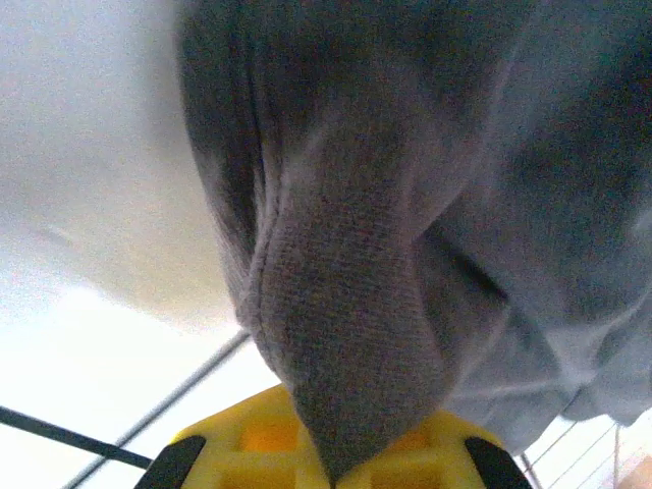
Operator: How far away does the spot at (201, 136) sit from the point where this was shot?
Robot: 78 mm
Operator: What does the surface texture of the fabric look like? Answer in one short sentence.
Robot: It has a fine, ribbed knit texture.
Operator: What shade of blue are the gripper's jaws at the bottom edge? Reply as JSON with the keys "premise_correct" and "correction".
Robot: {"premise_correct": false, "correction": "The gripper's jaws are yellow, not blue."}
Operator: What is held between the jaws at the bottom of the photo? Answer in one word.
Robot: Cloth
Operator: What's the distance to the grey cloth located at (346, 347) from the camera position?
Robot: 64 mm
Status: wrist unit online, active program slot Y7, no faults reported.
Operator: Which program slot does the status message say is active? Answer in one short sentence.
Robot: The active program slot is Y7.
